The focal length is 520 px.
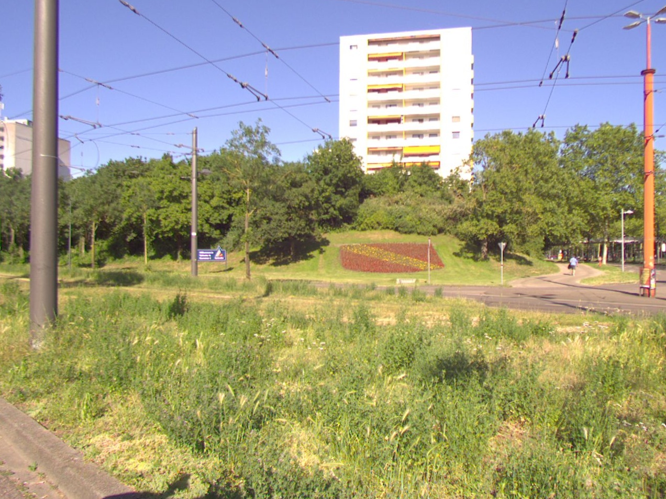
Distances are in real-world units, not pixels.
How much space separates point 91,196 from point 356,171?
2438 cm

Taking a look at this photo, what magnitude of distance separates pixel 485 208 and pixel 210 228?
33.5 m

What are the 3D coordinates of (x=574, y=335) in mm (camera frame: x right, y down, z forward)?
(4525, 1564, 9506)

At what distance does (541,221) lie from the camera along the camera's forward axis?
148ft

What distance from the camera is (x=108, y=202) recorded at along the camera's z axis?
127 ft

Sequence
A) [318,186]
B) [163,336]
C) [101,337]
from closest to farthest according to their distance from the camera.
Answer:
[101,337] < [163,336] < [318,186]

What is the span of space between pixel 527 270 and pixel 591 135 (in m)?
34.3

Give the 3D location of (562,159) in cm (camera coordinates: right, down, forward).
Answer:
(3142, -1198, 6961)

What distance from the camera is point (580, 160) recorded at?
225ft

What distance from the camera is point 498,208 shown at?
142 ft

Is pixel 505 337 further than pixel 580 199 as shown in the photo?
No

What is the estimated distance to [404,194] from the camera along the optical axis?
57.1 metres

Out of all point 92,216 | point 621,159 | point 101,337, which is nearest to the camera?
point 101,337

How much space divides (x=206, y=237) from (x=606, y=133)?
5313 cm

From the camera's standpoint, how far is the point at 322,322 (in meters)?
10.6

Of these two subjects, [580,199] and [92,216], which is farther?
[580,199]

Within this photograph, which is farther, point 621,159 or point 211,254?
point 621,159

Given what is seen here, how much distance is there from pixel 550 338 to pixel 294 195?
117ft

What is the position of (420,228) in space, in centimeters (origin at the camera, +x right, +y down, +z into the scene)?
(894, -209, 5242)

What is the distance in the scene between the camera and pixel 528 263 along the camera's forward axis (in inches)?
2026

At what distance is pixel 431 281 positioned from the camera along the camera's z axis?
37.9 metres

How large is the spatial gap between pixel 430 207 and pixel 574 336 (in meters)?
47.0

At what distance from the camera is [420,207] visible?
184ft
